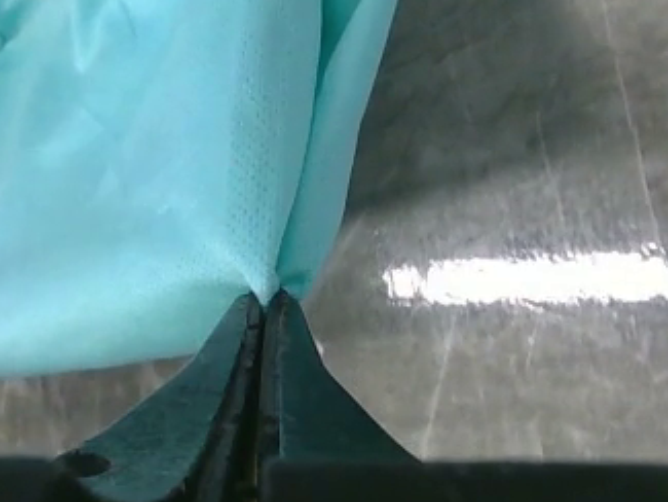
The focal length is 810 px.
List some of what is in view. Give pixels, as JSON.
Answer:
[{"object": "shirt", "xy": [169, 73]}]

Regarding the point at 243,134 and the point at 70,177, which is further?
the point at 70,177

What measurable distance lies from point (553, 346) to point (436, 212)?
1.93 inches

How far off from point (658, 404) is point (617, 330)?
0.021 metres

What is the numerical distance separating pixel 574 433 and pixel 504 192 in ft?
0.226

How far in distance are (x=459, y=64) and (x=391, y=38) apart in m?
0.023

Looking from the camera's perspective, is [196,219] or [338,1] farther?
[338,1]

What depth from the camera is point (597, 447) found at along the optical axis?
8.80 inches

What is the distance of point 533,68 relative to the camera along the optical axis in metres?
0.209

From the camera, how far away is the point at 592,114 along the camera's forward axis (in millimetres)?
203

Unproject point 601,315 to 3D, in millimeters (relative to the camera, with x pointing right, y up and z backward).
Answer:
(69, -17, -214)

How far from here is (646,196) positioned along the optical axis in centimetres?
20.1

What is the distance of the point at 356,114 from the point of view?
0.200 meters

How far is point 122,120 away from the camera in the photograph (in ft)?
0.819

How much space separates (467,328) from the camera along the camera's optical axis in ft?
0.781

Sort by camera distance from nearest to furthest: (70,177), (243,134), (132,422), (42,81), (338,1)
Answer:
(132,422)
(243,134)
(338,1)
(70,177)
(42,81)

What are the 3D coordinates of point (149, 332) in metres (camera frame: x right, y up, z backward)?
(-0.040, -0.018, -0.176)

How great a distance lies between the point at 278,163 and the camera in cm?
16.2
